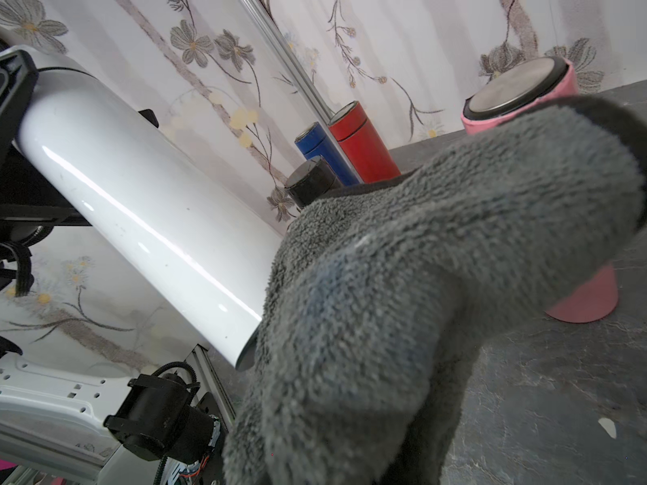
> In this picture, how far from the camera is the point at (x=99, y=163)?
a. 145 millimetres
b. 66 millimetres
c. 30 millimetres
a.
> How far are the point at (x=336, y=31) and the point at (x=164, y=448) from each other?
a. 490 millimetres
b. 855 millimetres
b.
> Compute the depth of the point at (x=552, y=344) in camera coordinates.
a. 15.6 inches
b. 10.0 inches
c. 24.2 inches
b.
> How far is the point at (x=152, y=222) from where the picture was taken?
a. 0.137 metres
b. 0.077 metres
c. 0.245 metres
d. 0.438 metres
a.
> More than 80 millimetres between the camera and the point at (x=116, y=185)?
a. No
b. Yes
b.
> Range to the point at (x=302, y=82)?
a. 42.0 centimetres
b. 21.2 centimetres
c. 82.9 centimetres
c.
